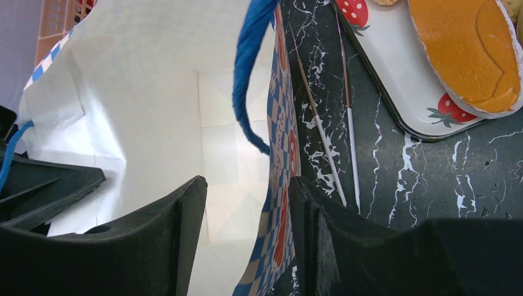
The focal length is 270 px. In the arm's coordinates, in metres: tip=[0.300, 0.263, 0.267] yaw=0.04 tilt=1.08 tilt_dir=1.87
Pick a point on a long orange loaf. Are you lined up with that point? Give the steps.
Long orange loaf: pixel (469, 50)
Spot straight below the gripper: (329, 186)
Offset right in the image ≈ 0.163 m
Offset up in the image ≈ 0.140 m
Image right, in the arm's axes = (cos(yaw), sin(yaw)) = (cos(0.04), sin(0.04)) = (0.999, 0.040)
Image up, in the arm's axes = (-sin(yaw), cos(yaw)) = (-0.040, 0.999)
Move = offset right × image right + offset up × image up = 0.163 × (0.999, 0.040) + 0.140 × (-0.040, 0.999) = (0.157, 0.146) m
Goal = tip + move = (0.300, 0.263) + (0.157, 0.146) = (0.457, 0.409) m
Distance to move = √(0.157² + 0.146²) = 0.214 m
Lined up (within 0.02 m)? 0.214 ≥ 0.02, so no
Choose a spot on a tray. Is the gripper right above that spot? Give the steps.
Tray: pixel (401, 86)
Spot straight below the gripper: (329, 186)
Offset right in the image ≈ 0.100 m
Offset up in the image ≈ 0.128 m
Image right, in the arm's axes = (cos(yaw), sin(yaw)) = (cos(0.04), sin(0.04)) = (0.999, 0.040)
Image up, in the arm's axes = (-sin(yaw), cos(yaw)) = (-0.040, 0.999)
Move = offset right × image right + offset up × image up = 0.100 × (0.999, 0.040) + 0.128 × (-0.040, 0.999) = (0.095, 0.132) m
Goal = tip + move = (0.300, 0.263) + (0.095, 0.132) = (0.395, 0.395) m
Distance to move = √(0.095² + 0.132²) = 0.163 m
Lined up (within 0.02 m)? 0.163 ≥ 0.02, so no
